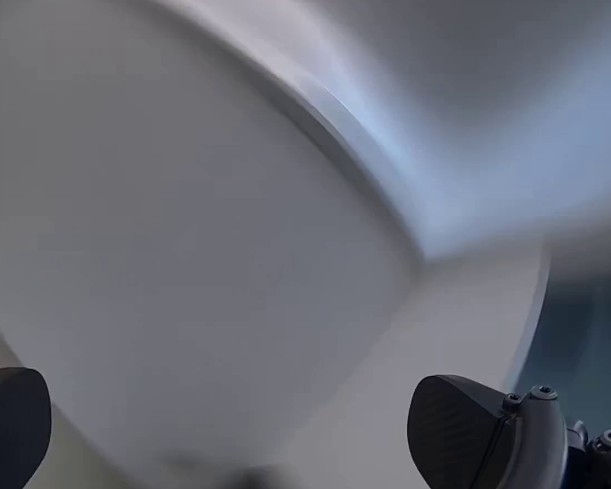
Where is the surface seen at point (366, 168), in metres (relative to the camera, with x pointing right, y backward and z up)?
(0.370, -1.821, 0.438)

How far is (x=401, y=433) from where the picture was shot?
112.5 cm

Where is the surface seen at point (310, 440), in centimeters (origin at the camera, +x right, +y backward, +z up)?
(6.9, -134.8, -93.6)

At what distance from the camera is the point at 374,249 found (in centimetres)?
186.6

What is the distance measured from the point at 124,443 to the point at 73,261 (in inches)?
33.02

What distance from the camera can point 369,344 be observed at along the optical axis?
175.3 cm

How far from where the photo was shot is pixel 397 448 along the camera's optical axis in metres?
1.063

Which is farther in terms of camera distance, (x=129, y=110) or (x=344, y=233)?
(x=344, y=233)

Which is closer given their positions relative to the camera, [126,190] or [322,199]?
[126,190]

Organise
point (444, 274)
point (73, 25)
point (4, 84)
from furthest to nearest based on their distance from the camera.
point (444, 274) > point (73, 25) > point (4, 84)

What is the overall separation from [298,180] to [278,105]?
0.453m

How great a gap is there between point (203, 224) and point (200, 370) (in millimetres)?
665

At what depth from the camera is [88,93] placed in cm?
117.9

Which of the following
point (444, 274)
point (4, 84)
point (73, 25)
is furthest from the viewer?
point (444, 274)

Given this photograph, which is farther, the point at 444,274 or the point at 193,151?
the point at 444,274

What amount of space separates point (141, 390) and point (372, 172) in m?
1.671

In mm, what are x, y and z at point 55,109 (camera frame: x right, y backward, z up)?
(-1182, -1084, 652)

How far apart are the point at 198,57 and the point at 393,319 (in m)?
1.939

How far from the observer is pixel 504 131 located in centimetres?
143.5

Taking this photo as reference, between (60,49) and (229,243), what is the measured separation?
146.0 cm

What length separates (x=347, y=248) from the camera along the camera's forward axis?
1767 millimetres

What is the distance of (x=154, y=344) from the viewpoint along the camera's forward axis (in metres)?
1.185

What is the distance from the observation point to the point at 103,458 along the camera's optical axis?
979 millimetres
